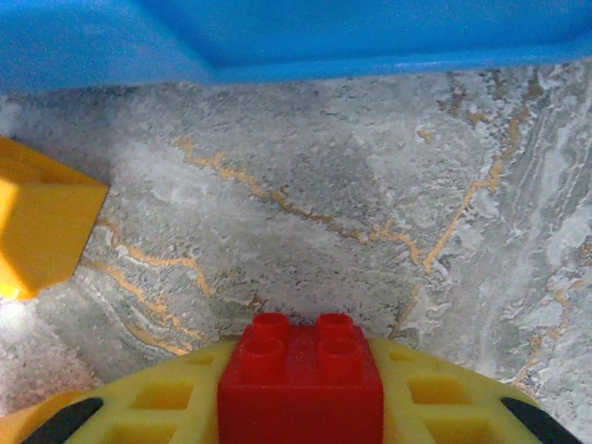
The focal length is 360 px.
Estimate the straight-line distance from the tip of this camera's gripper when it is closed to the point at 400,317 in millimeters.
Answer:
29

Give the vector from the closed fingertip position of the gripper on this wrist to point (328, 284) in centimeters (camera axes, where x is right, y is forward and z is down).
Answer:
(0.7, 0.4, -1.9)

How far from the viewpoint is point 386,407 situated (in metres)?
0.067

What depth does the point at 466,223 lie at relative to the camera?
94 millimetres

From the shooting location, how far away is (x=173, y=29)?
5.2 cm

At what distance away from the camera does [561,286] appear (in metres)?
0.095

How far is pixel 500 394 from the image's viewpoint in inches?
2.50

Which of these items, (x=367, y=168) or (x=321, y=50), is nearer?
(x=321, y=50)

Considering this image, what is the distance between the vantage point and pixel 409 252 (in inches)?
3.77

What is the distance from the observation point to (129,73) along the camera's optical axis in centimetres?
6.7

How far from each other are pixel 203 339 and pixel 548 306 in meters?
0.094

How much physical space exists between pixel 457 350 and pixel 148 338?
85 millimetres

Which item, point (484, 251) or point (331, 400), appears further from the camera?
point (484, 251)

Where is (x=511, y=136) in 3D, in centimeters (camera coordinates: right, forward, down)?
(5.5, 9.2, -2.2)

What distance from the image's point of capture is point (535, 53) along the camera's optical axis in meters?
0.064

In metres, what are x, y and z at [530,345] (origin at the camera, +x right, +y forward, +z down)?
(0.063, 0.097, 0.033)

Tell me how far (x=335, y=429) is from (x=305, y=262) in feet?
0.135

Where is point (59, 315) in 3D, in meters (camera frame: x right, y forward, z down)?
(-0.067, 0.101, 0.027)

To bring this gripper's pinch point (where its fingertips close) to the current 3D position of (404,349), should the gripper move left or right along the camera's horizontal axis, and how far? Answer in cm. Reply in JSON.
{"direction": "right", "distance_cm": 2.4}

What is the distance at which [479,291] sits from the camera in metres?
0.096

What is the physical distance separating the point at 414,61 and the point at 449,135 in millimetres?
33

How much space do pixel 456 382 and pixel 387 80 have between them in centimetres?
7.2

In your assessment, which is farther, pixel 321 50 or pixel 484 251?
pixel 484 251

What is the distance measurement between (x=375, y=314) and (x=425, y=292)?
0.015 meters
